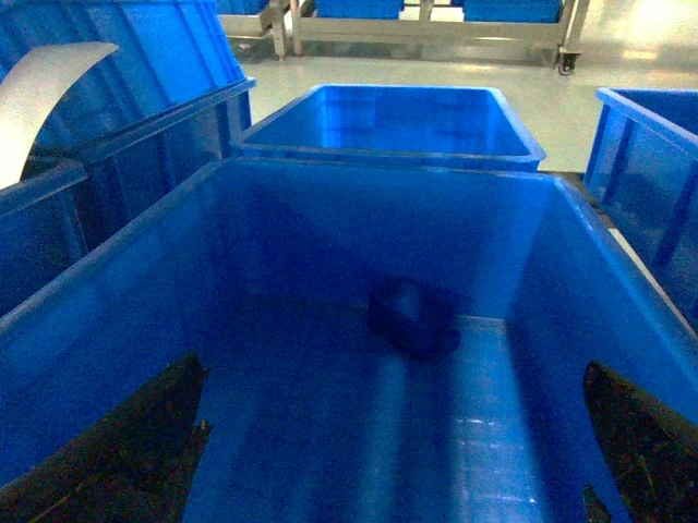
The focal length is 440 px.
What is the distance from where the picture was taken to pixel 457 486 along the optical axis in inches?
12.09

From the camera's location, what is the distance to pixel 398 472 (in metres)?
0.316

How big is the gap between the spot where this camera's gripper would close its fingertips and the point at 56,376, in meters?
0.204

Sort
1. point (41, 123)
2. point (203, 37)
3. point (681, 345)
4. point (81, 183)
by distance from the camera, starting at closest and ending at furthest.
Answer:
1. point (681, 345)
2. point (41, 123)
3. point (81, 183)
4. point (203, 37)

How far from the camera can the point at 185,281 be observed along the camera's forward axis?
0.345m

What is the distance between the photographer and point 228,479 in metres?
0.307

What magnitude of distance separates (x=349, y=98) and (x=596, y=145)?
427 millimetres

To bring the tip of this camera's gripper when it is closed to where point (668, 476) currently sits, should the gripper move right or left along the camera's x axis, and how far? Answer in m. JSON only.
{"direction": "right", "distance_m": 0.044}

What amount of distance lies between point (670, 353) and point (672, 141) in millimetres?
408

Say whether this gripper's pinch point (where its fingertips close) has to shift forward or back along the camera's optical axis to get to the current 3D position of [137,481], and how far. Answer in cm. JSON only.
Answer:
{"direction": "back", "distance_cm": 2.8}

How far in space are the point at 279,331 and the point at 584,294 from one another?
27.5 centimetres

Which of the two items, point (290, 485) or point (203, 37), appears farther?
point (203, 37)

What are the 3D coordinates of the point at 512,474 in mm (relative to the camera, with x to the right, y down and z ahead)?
(111, 147, 313)

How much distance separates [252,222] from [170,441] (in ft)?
1.208

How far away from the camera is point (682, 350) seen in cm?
19.1

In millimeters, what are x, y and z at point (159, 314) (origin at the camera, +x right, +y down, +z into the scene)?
(-141, 31, 311)

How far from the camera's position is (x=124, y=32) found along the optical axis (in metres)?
0.507

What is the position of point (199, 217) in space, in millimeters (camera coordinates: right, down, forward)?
(-130, -44, 359)

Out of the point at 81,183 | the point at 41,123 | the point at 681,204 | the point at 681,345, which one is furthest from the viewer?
the point at 681,204

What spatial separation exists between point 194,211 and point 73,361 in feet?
0.510

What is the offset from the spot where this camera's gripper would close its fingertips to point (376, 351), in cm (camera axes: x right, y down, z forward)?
(0.9, 5.4, 31.5)

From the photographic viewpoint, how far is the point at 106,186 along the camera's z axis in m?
0.454

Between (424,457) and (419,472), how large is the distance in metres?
0.013

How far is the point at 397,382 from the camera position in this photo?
1.261 ft

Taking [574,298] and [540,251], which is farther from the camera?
[540,251]

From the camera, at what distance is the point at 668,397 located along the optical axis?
0.623ft

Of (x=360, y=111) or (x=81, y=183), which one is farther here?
(x=360, y=111)
